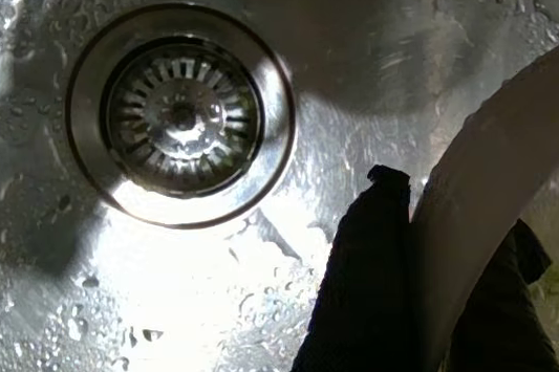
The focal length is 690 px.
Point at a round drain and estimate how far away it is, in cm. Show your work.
Pixel: (178, 110)
Edges: (68, 120), (291, 112)
Span in the image = √((291 - 68)² + (120 - 112)²) = 223 px
True span ≈ 12.1 cm
Depth = focal length · true span / span in the image = 690 · 12.1 / 223 = 37.4 cm
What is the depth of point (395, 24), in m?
0.393
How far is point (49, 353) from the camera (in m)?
0.398
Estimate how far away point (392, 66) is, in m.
0.398
